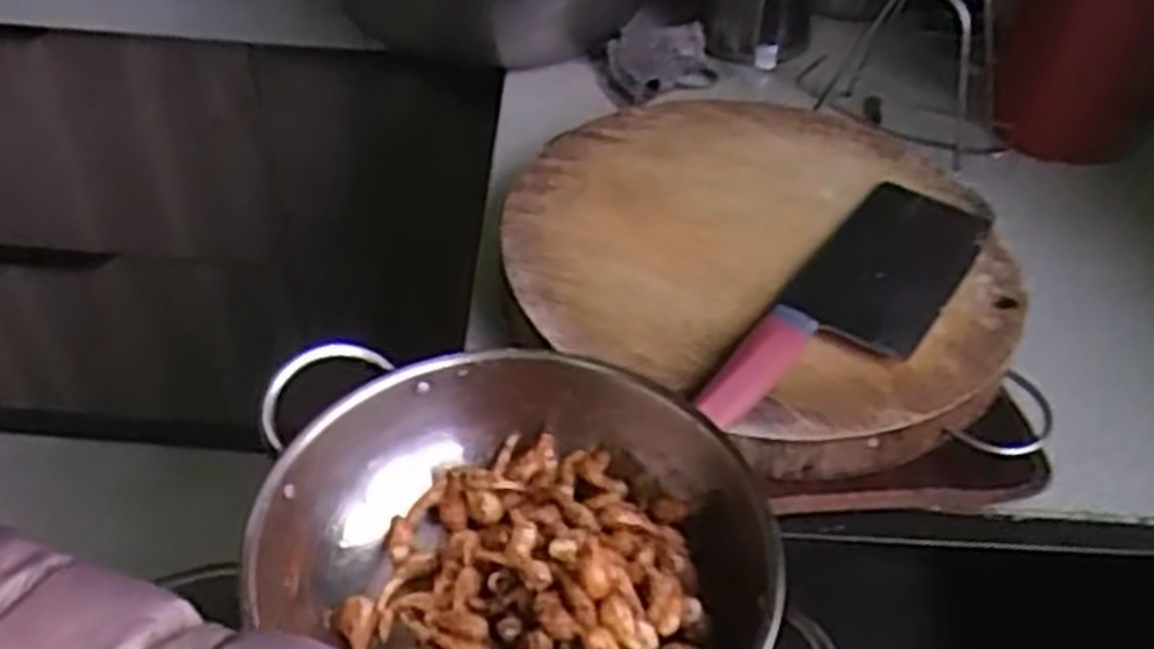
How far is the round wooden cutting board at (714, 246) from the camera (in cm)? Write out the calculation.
Edge pixels: (509, 290), (1027, 290)
True span ≈ 36.1 cm
Span in the image = 1027 − 509 = 518 px
Focal length ≈ 1040 px
Distance = focal length × true span / span in the image = 1040 × 36.1 / 518 = 72.5 cm
